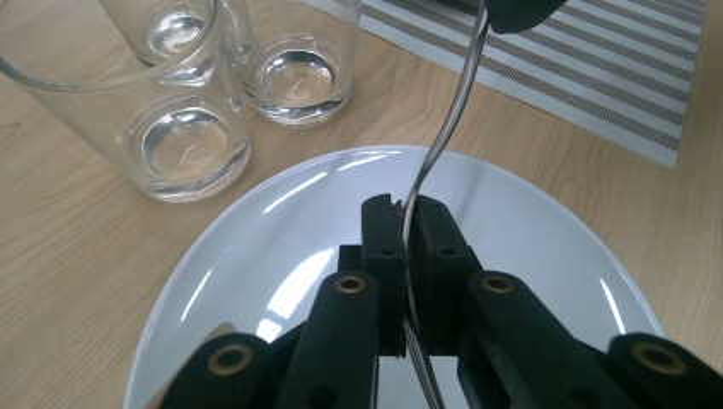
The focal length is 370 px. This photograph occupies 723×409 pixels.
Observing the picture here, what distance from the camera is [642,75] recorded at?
0.250m

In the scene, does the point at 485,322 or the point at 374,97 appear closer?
the point at 485,322

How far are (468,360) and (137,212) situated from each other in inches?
6.80

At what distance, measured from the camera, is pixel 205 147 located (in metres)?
0.160

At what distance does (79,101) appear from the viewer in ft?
0.372

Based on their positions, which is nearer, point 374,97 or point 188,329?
point 188,329

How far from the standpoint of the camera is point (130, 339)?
0.509ft

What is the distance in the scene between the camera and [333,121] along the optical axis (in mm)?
215

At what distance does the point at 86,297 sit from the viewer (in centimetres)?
16.2

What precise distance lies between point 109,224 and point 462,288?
0.575ft

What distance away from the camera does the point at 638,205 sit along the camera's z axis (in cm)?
20.1

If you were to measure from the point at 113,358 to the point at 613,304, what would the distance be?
0.688 ft

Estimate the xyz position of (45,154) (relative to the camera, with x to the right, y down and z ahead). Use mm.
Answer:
(-167, -26, 194)

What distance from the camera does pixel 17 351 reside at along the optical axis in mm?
151

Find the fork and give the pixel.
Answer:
(444, 128)

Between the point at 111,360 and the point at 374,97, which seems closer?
the point at 111,360

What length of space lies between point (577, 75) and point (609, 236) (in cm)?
11.7

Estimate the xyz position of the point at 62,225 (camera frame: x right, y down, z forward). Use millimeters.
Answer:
(-144, 11, 176)
